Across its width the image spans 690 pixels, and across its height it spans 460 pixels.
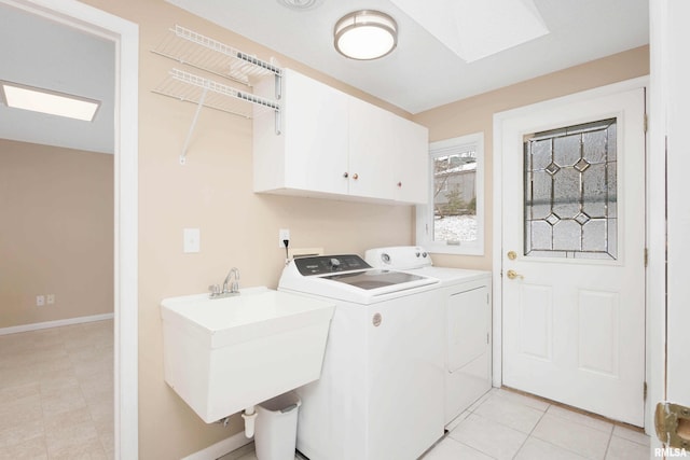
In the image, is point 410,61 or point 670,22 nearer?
point 670,22

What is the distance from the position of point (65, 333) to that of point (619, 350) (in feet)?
18.7

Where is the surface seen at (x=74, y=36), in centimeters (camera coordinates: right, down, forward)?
(-161, -115, 193)

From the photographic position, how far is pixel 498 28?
1.99 m

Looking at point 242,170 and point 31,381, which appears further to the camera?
point 31,381

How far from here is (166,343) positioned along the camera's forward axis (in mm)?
1598

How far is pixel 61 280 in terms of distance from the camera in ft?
14.5

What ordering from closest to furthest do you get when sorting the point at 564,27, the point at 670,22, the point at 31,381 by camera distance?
the point at 670,22 < the point at 564,27 < the point at 31,381

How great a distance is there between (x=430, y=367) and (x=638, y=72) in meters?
2.27

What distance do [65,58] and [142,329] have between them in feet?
6.48

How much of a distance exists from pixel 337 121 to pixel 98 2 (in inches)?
49.4

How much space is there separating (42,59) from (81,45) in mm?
421

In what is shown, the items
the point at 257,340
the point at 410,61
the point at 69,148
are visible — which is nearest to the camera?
the point at 257,340

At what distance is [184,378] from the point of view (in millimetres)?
1419

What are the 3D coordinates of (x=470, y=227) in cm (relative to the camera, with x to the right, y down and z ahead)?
(109, -2, 282)

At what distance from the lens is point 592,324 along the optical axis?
2199mm

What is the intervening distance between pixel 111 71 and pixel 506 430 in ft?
12.0

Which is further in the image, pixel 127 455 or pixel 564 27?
pixel 564 27

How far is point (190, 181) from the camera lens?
175 cm

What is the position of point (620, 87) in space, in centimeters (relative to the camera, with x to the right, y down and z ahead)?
(180, -93, 211)

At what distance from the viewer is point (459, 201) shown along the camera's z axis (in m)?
2.90

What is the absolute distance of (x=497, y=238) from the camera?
2.62 metres

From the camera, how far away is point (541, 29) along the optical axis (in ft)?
6.23
